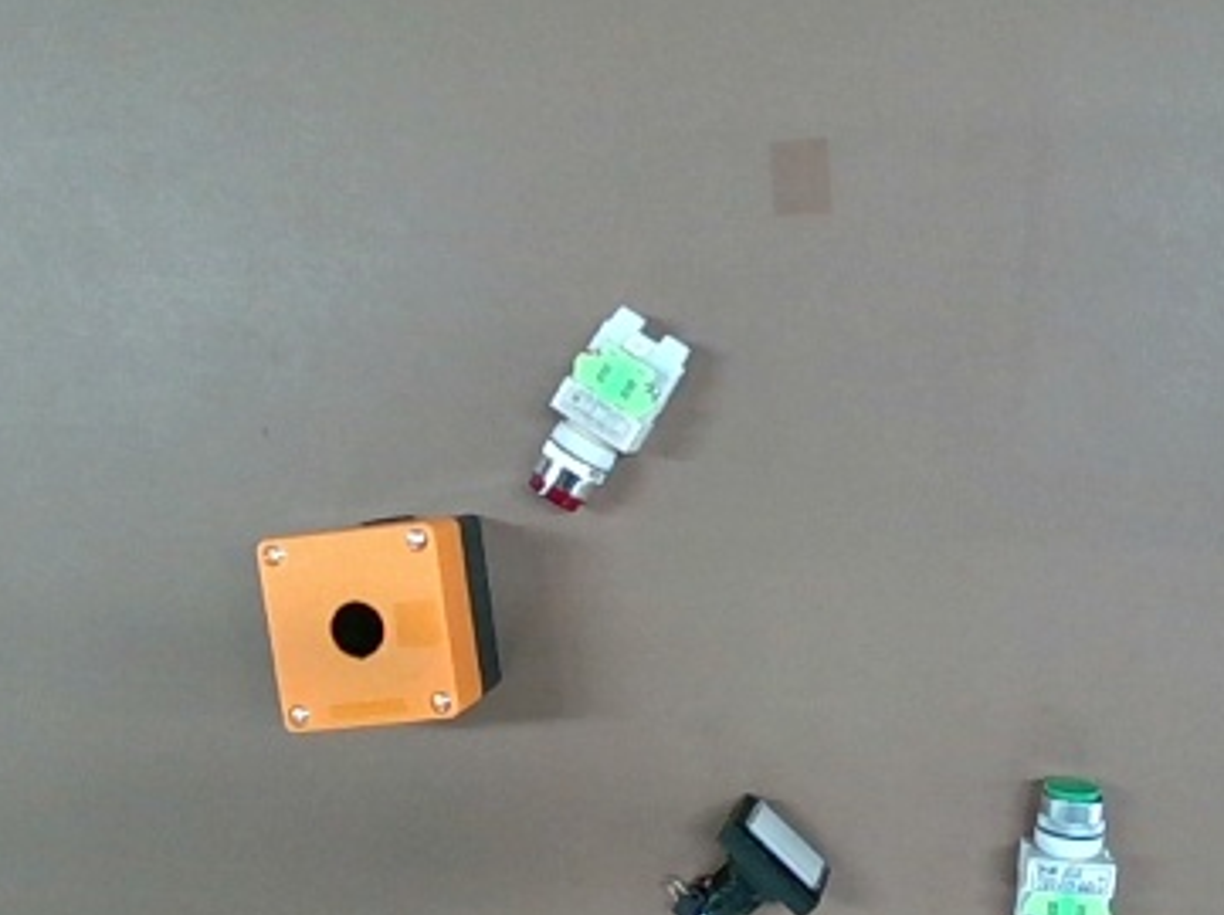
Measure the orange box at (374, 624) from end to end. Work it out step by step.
Actual size: about 8.5 cm
Edges: (274, 638), (489, 610)
Size in pixels = sqrt((489 - 274)^2 + (638 - 610)^2) = 217 px
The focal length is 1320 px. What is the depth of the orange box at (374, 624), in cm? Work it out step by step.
Depth = focal length * actual size / size in pixels = 1320 * 8.5 / 217 = 51.7 cm
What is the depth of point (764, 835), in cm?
55.2
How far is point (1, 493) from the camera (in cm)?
57.7
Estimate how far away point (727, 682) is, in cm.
57.1
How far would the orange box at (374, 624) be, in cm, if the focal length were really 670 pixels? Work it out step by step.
Depth = focal length * actual size / size in pixels = 670 * 8.5 / 217 = 26.2 cm
